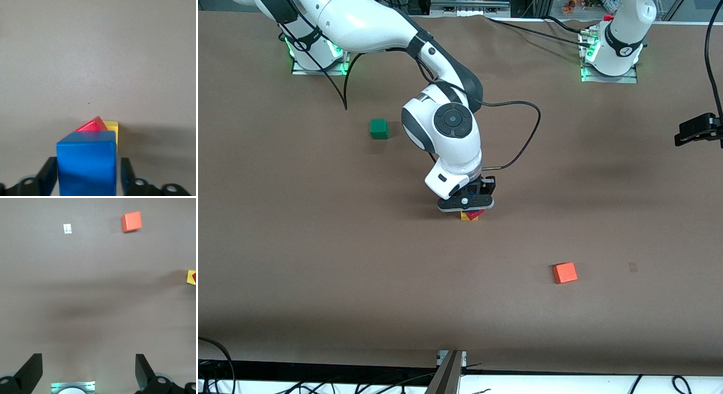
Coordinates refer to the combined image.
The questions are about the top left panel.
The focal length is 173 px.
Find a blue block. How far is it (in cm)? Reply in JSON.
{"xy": [87, 165], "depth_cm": 14.3}
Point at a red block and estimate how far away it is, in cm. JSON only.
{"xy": [92, 125], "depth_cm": 19.6}
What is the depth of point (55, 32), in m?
0.293
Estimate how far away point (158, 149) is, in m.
0.283
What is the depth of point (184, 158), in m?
0.280
